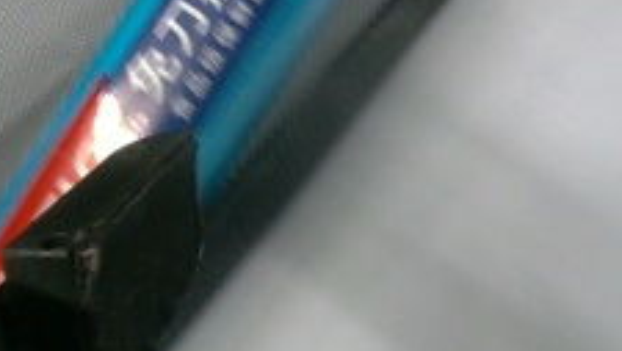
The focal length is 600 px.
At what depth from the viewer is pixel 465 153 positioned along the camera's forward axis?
26.3cm

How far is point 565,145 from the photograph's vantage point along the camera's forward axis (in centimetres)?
25.5

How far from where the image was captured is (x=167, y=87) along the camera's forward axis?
20.0 cm

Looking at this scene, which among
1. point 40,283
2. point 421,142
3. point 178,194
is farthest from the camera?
point 421,142

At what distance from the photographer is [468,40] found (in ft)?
0.949

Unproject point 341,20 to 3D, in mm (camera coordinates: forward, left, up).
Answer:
(308, -16, 80)

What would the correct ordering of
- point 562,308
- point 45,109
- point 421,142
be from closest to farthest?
point 562,308
point 421,142
point 45,109

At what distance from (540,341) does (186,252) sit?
0.575ft

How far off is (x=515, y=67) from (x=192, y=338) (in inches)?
7.39

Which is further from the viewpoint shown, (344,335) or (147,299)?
(344,335)

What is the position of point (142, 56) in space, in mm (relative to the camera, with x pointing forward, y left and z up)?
(202, 55, 39)

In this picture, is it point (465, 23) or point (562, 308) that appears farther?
point (465, 23)

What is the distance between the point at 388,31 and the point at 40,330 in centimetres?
25.8

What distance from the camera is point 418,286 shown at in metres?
0.241

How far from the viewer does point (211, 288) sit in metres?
0.259

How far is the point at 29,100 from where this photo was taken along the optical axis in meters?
0.327

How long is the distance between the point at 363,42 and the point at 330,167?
0.233 ft

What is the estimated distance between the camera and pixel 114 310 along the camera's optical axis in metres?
0.071

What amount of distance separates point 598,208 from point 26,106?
28.4cm

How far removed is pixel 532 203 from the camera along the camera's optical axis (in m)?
0.246

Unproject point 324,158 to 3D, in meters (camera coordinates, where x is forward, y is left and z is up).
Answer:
(0.276, -0.007, 0.008)

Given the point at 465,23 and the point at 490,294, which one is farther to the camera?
the point at 465,23

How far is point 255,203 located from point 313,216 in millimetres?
28
